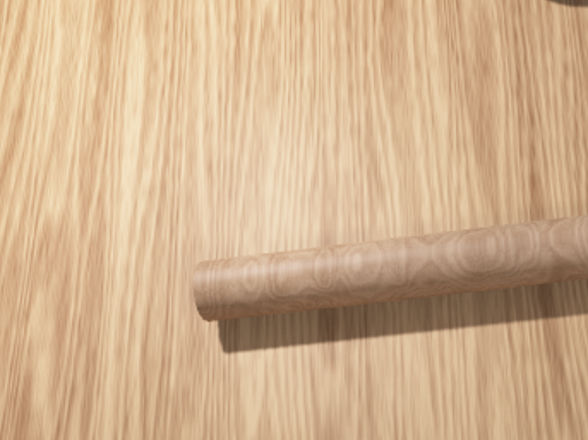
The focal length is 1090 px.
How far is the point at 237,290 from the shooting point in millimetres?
442

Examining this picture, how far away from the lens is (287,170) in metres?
0.489

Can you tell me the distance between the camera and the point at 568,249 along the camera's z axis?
404mm

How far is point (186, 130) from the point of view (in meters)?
0.515

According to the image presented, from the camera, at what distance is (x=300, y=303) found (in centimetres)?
43.9

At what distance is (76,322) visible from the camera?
1.599ft
